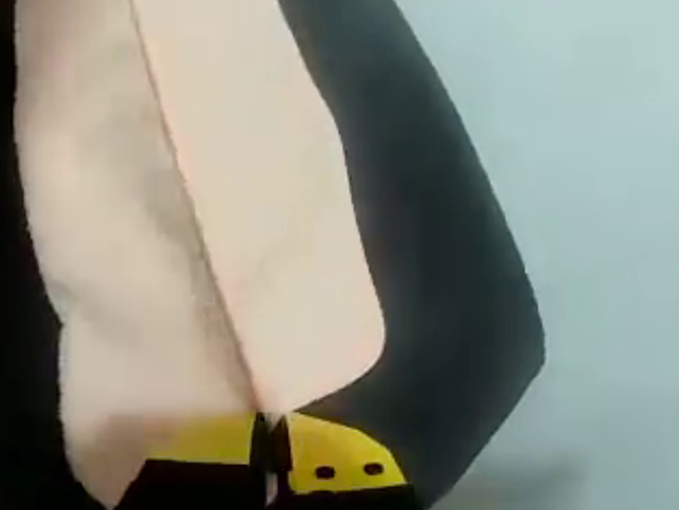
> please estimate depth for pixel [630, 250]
Close to 20.8in.
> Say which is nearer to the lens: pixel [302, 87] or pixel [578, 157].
That's pixel [302, 87].
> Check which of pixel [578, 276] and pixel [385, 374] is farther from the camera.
Pixel [578, 276] is farther.
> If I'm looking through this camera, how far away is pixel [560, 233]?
23.3in from the camera.
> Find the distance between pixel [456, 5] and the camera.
Maybe 24.8in.
